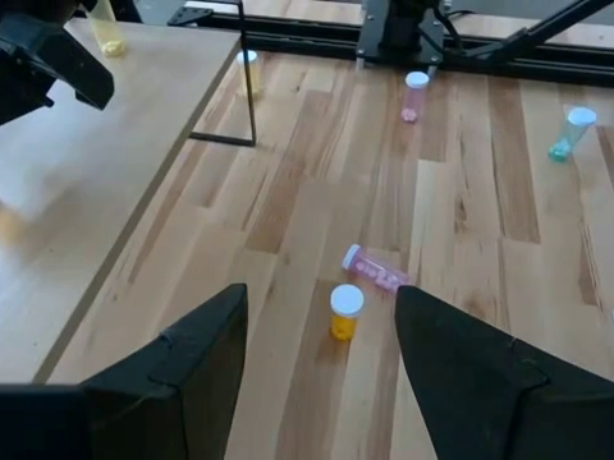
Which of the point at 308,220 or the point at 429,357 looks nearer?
the point at 429,357

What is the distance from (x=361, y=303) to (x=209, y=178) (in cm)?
26.8

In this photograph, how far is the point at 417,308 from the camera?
0.303ft

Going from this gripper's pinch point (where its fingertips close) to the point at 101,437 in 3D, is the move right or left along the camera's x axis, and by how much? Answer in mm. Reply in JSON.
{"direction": "left", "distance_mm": 24}

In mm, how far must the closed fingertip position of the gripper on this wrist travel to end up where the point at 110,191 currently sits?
243

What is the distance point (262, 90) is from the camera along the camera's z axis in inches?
24.39

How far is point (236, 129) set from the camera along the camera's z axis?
56.4 cm

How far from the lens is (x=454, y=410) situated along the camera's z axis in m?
0.08

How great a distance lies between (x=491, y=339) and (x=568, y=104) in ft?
2.14

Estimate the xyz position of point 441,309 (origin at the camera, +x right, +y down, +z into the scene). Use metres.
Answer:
(0.029, 0.017, 0.090)

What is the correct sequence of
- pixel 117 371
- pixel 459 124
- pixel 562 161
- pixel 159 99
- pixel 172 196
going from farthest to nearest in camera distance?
pixel 459 124 > pixel 562 161 > pixel 172 196 > pixel 159 99 > pixel 117 371

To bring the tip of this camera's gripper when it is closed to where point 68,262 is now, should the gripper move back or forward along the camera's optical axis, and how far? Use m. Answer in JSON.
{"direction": "forward", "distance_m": 0.149}

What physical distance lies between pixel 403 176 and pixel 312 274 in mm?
178

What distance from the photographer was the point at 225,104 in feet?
1.97

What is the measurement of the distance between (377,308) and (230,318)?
13.25 inches

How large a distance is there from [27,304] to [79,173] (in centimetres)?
11.0

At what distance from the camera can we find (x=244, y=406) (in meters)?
0.34

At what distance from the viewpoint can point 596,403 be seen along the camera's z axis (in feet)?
0.16

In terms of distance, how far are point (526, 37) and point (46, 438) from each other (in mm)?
703

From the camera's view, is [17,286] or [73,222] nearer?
[17,286]

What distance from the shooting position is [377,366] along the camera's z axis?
1.207 ft

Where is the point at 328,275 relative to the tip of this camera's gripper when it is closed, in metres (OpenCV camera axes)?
(0.015, 0.026, 0.315)

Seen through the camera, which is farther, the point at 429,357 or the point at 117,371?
the point at 429,357

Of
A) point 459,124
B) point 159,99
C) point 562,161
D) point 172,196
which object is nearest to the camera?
point 159,99

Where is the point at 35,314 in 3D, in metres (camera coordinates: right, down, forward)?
(-0.160, 0.050, 0.236)

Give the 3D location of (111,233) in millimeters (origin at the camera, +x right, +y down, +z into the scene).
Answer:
(-131, 2, 273)

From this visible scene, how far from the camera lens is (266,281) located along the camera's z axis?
0.42 m
